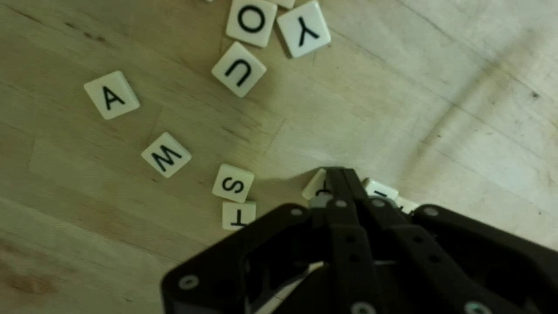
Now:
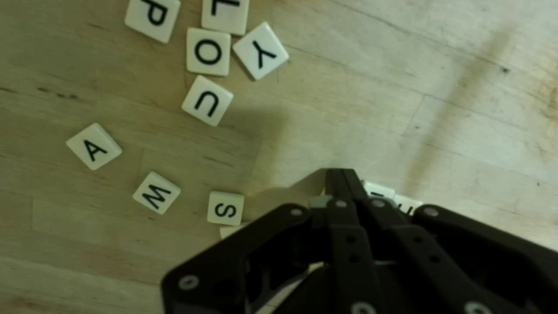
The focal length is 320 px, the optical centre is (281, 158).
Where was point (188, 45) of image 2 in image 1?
[233, 8]
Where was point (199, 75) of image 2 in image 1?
[236, 41]
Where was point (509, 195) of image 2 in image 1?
[510, 219]
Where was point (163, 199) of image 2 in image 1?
[172, 163]
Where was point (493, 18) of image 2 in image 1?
[536, 41]
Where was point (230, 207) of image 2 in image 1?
[238, 183]
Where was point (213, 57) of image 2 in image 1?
[255, 26]
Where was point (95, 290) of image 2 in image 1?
[81, 245]
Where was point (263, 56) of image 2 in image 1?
[306, 34]
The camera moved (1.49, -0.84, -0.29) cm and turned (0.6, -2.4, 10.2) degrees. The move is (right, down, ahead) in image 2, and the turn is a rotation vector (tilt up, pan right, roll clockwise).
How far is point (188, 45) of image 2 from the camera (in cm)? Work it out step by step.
In image 1: (233, 8)
Lens distortion: small
With the camera's turn undone = (233, 8) rotated by (-0.6, 2.4, -10.2) degrees = (222, 23)
Shift in x = 222 - 188 = 34 px
Pixels from centre = 222 - 281 = -59 px
Depth = (focal length * move right - pixels from centre * move ahead) / shift = (320 * 1.49 - (-59) * (-0.29)) / 34 = (476.8 - 17.11) / 34 = 459.69 / 34 = 13.5 cm
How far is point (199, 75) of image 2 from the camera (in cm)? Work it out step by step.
In image 1: (236, 41)
Lens distortion: small
With the camera's turn undone = (236, 41) rotated by (-0.6, 2.4, -10.2) degrees = (230, 54)
Shift in x = 230 - 199 = 31 px
Pixels from centre = 230 - 281 = -51 px
Depth = (focal length * move right - pixels from centre * move ahead) / shift = (320 * 1.49 - (-51) * (-0.29)) / 31 = (476.8 - 14.79) / 31 = 462.01 / 31 = 14.9 cm
